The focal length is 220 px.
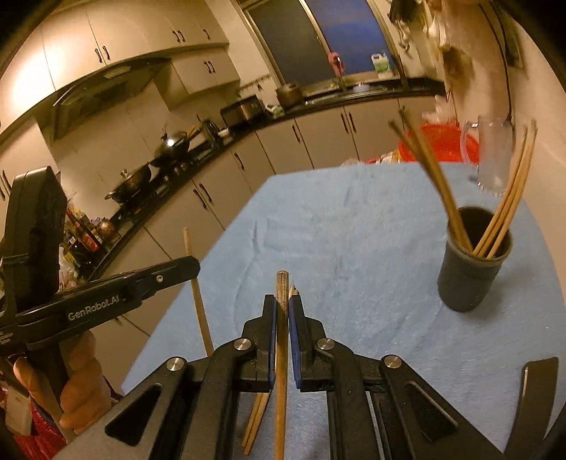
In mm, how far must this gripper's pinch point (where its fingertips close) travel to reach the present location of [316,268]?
211

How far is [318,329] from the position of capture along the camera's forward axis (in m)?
0.09

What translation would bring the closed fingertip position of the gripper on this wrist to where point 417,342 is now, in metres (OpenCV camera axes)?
(0.154, 0.073, 0.060)

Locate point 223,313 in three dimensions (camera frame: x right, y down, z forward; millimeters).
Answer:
(-90, 112, 335)

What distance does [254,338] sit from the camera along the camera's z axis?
84 mm

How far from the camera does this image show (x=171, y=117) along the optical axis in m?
1.43

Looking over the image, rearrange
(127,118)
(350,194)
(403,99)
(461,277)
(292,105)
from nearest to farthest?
(461,277) → (350,194) → (403,99) → (127,118) → (292,105)

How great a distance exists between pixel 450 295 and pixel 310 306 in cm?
18.6

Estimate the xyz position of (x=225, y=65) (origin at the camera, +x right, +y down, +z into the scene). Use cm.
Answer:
(-50.3, -169.9, 149.4)

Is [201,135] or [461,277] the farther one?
[201,135]

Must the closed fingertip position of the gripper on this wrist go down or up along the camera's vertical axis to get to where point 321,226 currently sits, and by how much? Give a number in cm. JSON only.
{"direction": "up", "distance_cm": 7.1}

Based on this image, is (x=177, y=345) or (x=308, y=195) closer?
(x=177, y=345)

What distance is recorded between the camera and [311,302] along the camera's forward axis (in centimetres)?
29.1

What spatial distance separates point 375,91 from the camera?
1.06 meters

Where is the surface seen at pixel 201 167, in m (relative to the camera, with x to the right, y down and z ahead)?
(-0.448, -0.448, 1.152)

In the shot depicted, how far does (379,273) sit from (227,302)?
243 millimetres

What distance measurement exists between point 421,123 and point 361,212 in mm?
1179

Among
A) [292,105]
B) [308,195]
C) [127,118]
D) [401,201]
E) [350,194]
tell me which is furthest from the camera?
[292,105]

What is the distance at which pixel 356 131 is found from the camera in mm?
1248

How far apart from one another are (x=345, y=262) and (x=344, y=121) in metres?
1.29

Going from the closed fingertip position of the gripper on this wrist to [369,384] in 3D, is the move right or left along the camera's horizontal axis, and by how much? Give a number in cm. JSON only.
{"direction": "right", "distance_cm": 3.1}

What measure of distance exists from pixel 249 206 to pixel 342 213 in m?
0.27

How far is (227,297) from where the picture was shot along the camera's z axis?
36.0cm

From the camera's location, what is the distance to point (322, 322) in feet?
0.86

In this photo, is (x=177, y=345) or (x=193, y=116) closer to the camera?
(x=177, y=345)

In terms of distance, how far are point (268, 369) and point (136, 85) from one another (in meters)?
1.76

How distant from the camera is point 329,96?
4.753ft
